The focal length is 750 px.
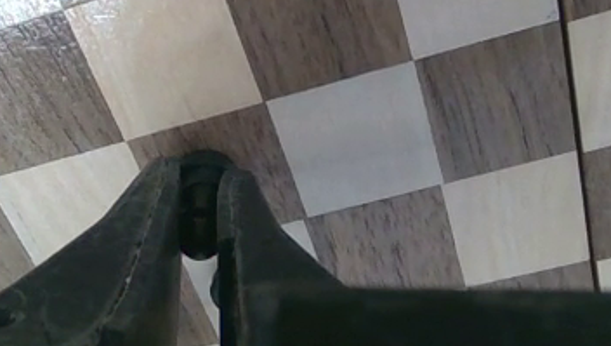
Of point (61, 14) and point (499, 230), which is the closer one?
point (61, 14)

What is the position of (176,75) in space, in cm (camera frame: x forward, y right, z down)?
(14.3, -2.5, -1.9)

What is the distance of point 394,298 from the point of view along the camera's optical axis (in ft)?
0.117

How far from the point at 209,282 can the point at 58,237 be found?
3.6 cm

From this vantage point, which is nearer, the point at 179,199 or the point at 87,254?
the point at 87,254

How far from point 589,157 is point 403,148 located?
3.9cm

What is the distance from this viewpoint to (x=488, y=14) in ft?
0.460

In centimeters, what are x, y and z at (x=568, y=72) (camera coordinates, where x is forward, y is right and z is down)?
(14.9, 5.1, -2.0)

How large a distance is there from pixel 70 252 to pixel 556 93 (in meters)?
0.100

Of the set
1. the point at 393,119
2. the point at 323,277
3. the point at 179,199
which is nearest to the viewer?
the point at 323,277

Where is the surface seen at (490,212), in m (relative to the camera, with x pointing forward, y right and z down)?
(0.168, 0.039, 0.008)

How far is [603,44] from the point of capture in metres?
0.146

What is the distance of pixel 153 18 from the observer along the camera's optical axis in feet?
0.446

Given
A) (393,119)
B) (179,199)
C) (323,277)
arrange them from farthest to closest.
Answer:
(393,119)
(179,199)
(323,277)

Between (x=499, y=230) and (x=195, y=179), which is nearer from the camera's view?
(x=195, y=179)

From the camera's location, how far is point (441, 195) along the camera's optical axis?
164 mm

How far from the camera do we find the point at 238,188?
12.7 cm

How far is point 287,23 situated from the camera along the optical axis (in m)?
0.138

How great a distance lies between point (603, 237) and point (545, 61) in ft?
0.157

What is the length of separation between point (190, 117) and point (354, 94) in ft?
0.109

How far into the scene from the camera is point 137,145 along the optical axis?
0.152m

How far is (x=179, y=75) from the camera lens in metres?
0.143

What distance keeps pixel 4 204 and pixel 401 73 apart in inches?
3.50
